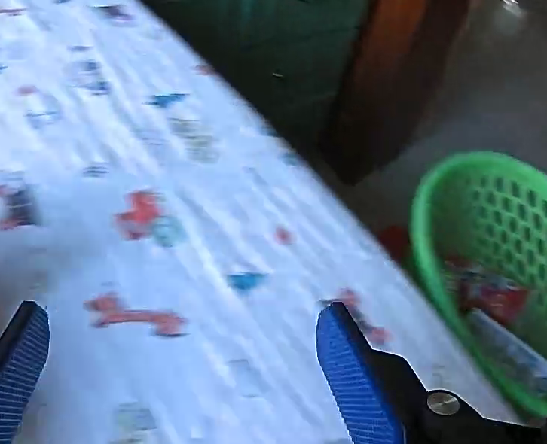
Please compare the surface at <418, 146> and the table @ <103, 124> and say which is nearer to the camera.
the table @ <103, 124>
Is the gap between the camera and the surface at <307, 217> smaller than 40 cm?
yes
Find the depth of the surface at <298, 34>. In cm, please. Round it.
~98 cm
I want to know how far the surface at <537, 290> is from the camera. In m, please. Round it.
~0.48 m
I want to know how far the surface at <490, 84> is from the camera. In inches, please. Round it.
~88 in
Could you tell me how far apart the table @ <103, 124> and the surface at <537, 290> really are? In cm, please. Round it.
~49 cm
